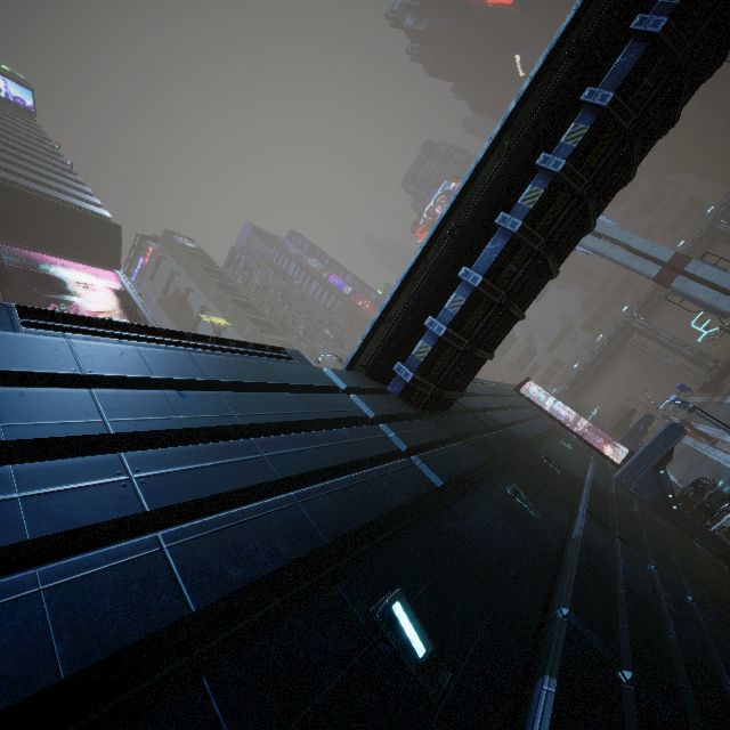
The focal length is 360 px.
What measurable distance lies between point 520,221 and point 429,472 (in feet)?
17.9

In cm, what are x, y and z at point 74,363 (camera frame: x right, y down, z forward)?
(-320, -2, 402)

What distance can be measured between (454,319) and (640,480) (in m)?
14.4

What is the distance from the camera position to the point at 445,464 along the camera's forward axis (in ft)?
24.3

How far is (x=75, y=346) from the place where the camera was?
4.26 m

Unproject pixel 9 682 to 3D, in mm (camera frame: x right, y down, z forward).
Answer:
(-1824, 1631, 1874)

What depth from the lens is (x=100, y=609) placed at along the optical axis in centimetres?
233

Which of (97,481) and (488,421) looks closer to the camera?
(97,481)

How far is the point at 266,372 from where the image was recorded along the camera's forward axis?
641cm

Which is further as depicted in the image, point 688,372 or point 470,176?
point 688,372

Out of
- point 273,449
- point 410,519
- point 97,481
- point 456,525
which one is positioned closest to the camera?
point 97,481

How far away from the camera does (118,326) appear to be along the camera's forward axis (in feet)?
19.8

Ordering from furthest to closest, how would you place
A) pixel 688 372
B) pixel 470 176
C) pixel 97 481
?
pixel 688 372, pixel 470 176, pixel 97 481

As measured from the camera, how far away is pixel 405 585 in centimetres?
429

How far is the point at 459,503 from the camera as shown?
22.3 feet

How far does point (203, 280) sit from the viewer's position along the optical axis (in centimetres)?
6381

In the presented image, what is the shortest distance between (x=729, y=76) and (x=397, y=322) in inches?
3327

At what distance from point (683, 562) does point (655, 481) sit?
563cm

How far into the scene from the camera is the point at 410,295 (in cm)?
926

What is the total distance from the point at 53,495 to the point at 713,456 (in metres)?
36.1

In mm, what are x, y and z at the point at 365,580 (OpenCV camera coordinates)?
(6, 2370, 4023)

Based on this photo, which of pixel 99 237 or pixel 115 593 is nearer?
pixel 115 593

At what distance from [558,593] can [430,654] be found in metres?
3.76
